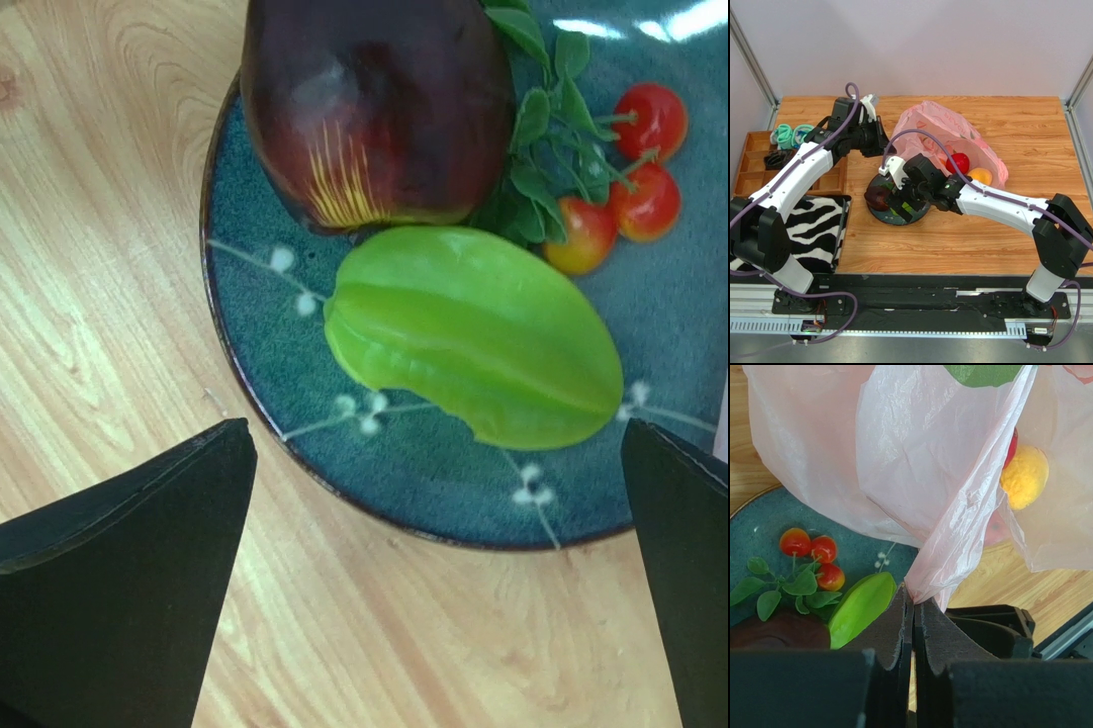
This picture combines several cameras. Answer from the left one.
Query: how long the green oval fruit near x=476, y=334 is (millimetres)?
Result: 98
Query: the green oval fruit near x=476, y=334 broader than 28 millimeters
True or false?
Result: true
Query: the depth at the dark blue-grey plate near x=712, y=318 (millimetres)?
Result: 236
